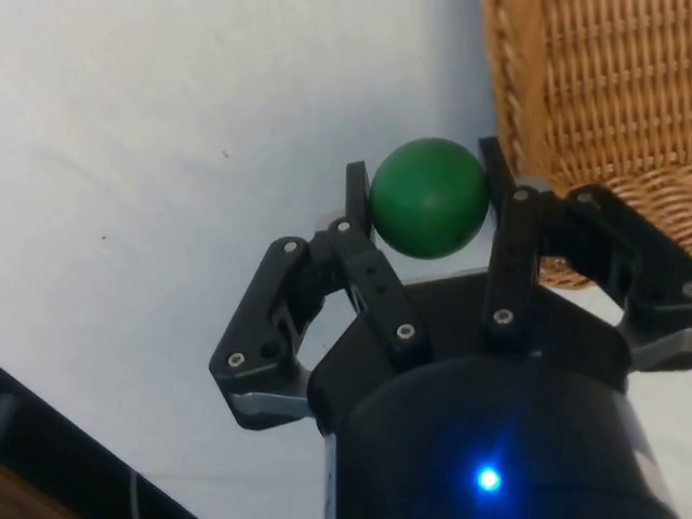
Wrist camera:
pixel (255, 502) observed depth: 677 mm
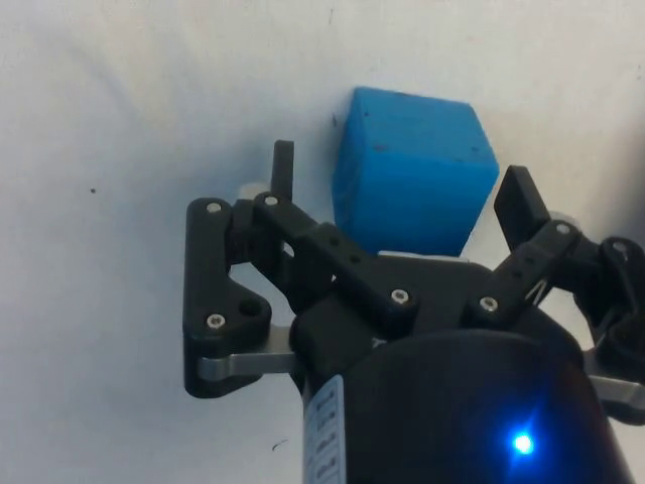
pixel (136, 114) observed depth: 254 mm
